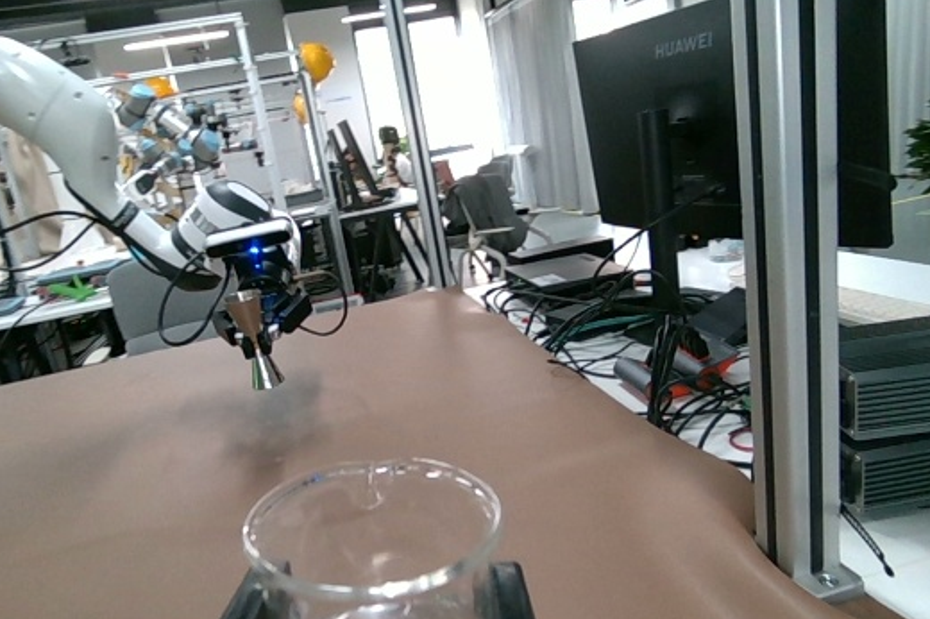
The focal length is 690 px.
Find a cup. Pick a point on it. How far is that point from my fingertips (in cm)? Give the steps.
Where the fingertips would meet: pixel (388, 593), depth ≈ 16.4 cm
Cup: pixel (367, 553), depth ≈ 16.4 cm
Ahead = object depth - fingertip depth = 16.4 - 16.4 = 0.0 cm
Right of the fingertips ≈ -0.5 cm
Down from the fingertips ≈ -0.9 cm
Total distance = √(ahead² + right² + down²) = √(0.0² + (-0.5)² + (-0.9)²) = 1.0 cm
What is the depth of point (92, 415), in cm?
113.0
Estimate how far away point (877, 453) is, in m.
0.534
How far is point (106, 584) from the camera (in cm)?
63.2
